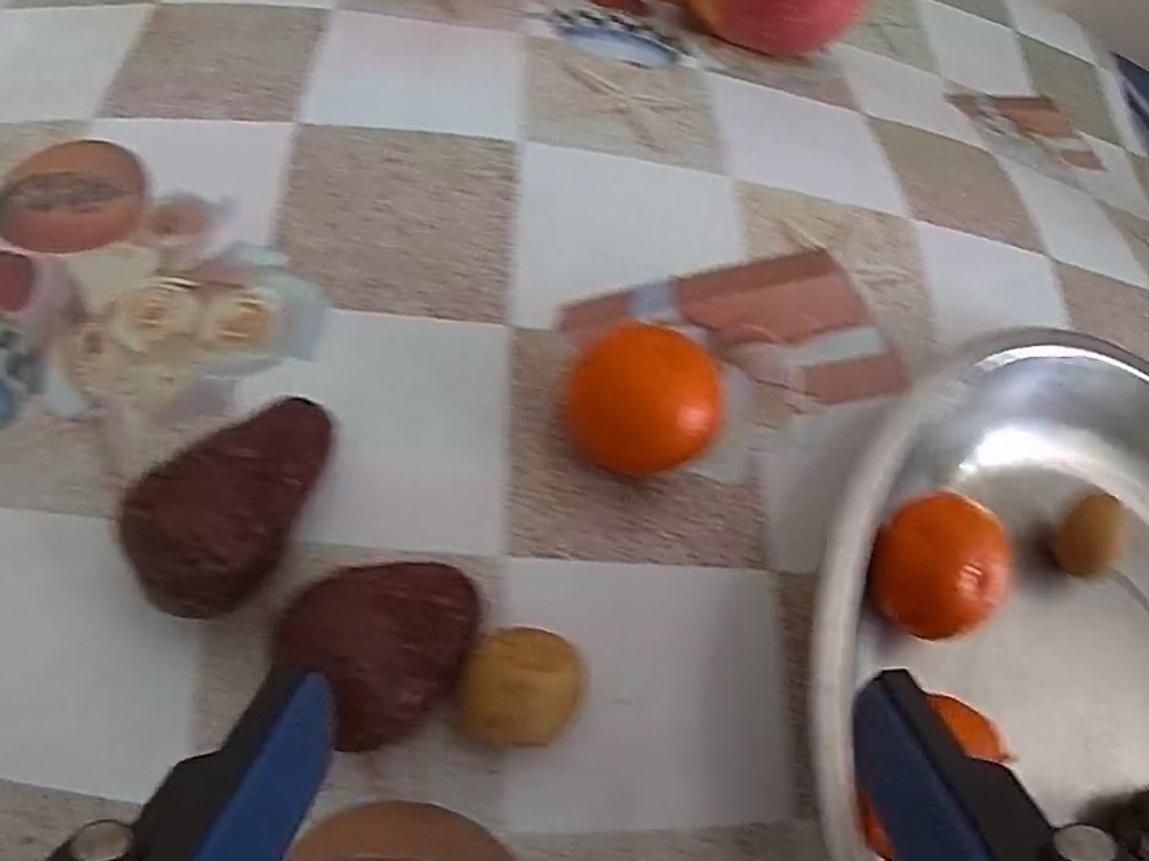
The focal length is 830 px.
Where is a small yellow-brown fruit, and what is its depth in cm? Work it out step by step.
Location: (520, 684)
Endpoints: (462, 678), (581, 698)
Span in pixels = √((581 − 462)² + (698 − 678)²) = 121 px
True span ≈ 2.3 cm
Depth = focal length × true span ÷ span in pixels = 830 × 2.3 ÷ 121 = 15.8 cm
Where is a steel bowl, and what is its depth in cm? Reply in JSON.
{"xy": [1035, 419], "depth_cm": 22.3}
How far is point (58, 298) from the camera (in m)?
0.178
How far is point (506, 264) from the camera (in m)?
0.212
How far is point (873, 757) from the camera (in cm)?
9.8
